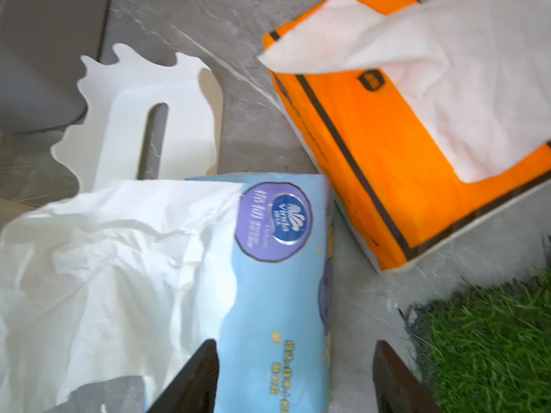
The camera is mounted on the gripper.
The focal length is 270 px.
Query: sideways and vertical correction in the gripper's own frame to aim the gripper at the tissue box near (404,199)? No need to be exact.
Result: right 5 cm, then up 3 cm
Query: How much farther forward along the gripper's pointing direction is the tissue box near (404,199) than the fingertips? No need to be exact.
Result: 5 cm
